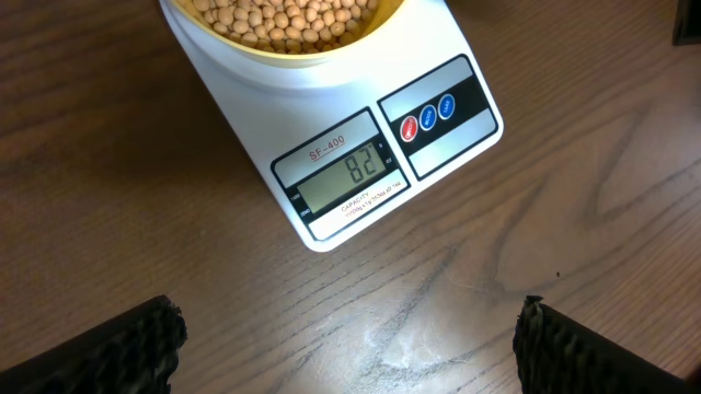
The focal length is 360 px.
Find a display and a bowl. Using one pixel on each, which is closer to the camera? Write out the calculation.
Display: at (358, 167), depth ≈ 21.2 cm
Bowl: at (286, 60), depth ≈ 16.2 cm
Comparison: 16.2 < 21.2
Answer: bowl
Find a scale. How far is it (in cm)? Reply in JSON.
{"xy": [356, 126], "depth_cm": 20.9}
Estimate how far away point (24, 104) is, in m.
0.195
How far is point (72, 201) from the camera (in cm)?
19.9
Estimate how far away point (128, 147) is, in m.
0.205
